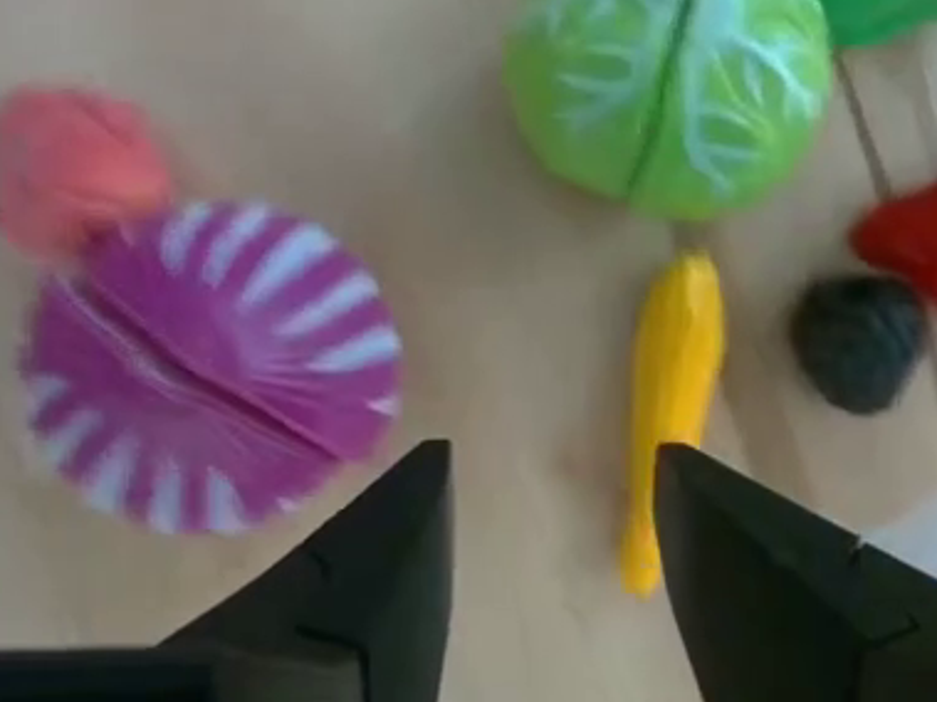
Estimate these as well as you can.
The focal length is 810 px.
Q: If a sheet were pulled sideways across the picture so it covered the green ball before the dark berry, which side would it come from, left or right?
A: left
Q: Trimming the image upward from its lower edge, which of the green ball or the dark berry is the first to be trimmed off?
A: the dark berry
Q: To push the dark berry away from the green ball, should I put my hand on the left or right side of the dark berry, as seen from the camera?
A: left
